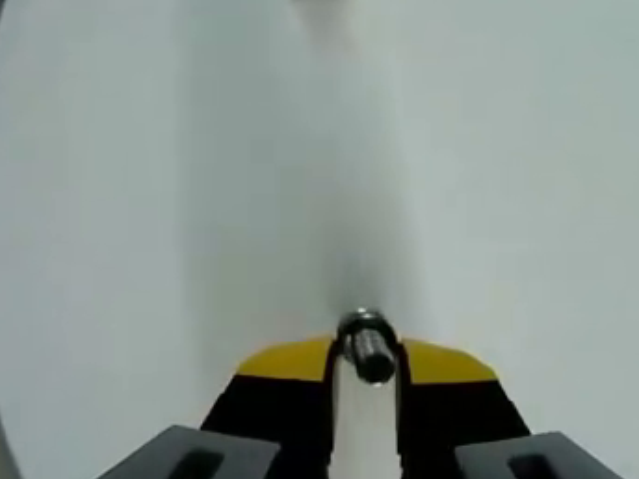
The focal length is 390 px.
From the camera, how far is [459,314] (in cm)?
14.8

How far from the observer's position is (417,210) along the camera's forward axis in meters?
0.153

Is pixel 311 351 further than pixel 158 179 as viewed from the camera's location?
No

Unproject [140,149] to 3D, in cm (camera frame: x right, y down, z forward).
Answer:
(-8.1, -3.7, 16.1)

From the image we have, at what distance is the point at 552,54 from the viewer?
0.154 m

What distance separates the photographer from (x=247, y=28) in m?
0.163

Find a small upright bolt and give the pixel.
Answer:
(368, 344)

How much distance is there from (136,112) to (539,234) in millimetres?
188

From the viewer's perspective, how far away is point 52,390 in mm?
155

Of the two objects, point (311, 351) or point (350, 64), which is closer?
point (311, 351)

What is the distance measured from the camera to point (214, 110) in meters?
0.161

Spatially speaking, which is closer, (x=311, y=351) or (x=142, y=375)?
(x=311, y=351)

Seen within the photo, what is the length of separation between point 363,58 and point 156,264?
12.6cm

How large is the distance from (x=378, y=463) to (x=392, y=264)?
0.280ft

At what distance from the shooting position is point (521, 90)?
0.505 ft

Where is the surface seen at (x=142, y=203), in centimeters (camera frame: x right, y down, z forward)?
(-7.7, -1.3, 15.9)

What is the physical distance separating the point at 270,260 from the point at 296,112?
2.44 inches

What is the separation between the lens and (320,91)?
0.158 m
